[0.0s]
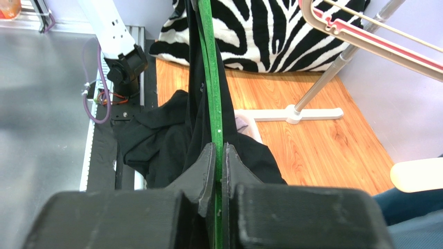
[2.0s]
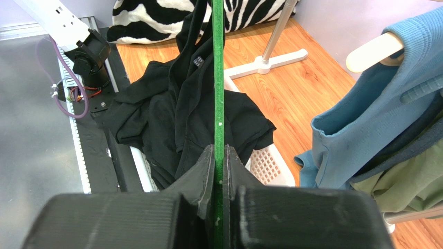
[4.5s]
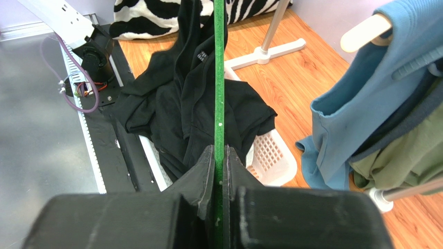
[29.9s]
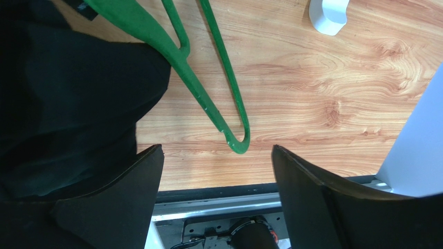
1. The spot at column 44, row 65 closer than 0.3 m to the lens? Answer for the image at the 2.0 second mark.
no
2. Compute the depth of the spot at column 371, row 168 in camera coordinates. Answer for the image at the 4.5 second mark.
0.445 m, roughly.
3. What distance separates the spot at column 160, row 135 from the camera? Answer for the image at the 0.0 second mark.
About 0.410 m.
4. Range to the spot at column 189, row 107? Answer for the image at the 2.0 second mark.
Close to 0.405 m.
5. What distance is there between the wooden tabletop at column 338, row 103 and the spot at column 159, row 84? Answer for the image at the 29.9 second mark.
Just about 0.260 m.
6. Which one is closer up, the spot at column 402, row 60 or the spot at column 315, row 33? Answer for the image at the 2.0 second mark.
Pretty sure it's the spot at column 402, row 60.
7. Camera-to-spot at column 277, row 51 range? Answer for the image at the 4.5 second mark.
It's about 0.762 m away.
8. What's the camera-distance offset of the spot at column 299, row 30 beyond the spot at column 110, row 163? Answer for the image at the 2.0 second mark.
0.391 m farther.
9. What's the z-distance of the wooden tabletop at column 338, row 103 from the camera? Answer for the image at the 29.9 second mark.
Roughly 0.296 m.
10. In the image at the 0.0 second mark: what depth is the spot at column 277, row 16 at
Depth: 0.649 m.
